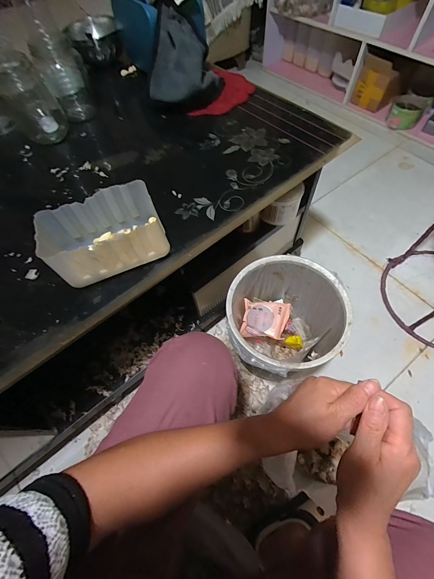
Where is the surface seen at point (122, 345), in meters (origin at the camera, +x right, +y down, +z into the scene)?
(-0.263, 0.156, 0.740)

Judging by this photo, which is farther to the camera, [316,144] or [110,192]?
[316,144]

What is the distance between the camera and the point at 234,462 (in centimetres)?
25.9

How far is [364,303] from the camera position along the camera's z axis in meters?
0.863

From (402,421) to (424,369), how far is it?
0.673 m

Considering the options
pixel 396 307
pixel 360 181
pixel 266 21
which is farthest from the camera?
pixel 266 21

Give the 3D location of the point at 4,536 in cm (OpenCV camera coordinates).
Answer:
(-15.0, 17.4, 18.7)

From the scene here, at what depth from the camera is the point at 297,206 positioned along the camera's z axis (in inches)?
25.43

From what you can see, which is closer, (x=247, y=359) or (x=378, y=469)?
(x=378, y=469)

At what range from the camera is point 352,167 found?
1205 mm

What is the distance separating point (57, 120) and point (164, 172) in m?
0.337

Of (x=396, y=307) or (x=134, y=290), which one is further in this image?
(x=396, y=307)

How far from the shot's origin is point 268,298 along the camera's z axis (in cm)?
73.8

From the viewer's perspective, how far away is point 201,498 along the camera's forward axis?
660mm

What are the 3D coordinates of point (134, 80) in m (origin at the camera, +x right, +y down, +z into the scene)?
(-0.251, -0.635, 0.815)

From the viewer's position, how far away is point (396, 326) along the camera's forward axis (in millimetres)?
819

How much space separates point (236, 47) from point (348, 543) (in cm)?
222.8

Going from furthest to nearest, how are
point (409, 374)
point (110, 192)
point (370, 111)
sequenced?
point (370, 111), point (409, 374), point (110, 192)

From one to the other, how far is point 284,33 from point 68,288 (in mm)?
2137

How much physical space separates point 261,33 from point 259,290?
6.201ft

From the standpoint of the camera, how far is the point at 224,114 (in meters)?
0.625

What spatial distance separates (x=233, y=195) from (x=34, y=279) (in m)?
0.369

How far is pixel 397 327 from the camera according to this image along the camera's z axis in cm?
81.6
